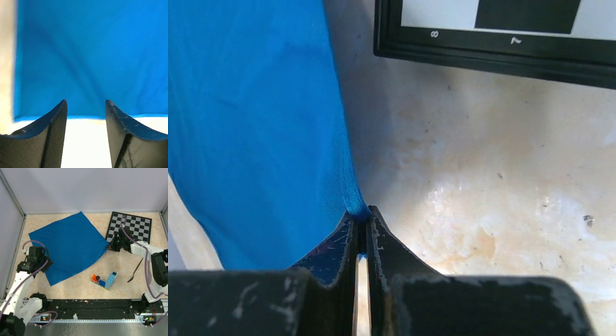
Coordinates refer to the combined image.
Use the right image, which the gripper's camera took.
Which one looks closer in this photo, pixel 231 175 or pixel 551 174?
pixel 551 174

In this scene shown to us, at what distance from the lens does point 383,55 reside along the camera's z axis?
0.510ft

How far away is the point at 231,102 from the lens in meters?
0.293

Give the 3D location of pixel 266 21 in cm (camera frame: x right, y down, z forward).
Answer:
(-9.6, -11.1, 22.3)

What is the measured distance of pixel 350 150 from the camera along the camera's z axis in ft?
0.714

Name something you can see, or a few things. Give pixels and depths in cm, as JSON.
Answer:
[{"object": "napkin", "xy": [237, 119], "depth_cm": 29.9}]

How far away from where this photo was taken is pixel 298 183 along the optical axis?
27.5 cm

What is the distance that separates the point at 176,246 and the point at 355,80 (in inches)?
28.10

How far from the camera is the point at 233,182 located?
353 millimetres

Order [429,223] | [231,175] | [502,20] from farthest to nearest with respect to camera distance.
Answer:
[231,175] → [429,223] → [502,20]

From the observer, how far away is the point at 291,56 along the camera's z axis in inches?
8.70

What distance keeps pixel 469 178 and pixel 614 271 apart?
8.0cm

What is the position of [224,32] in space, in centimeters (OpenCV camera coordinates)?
(-15.0, -12.1, 26.0)

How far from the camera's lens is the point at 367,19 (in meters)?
0.178

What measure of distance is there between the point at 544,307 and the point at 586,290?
0.161 metres

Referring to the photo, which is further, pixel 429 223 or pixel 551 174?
pixel 429 223

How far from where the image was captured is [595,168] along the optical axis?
140mm

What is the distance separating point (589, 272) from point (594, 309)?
22 millimetres
